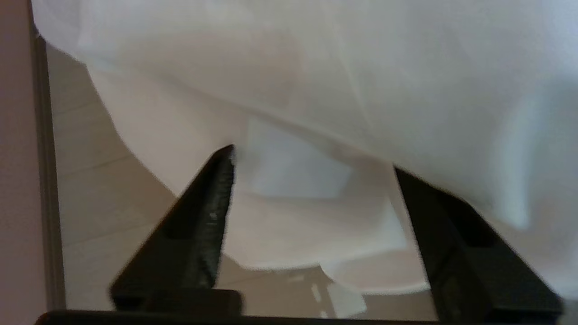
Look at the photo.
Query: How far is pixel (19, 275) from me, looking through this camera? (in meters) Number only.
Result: 0.692
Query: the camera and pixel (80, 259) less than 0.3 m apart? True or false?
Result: False
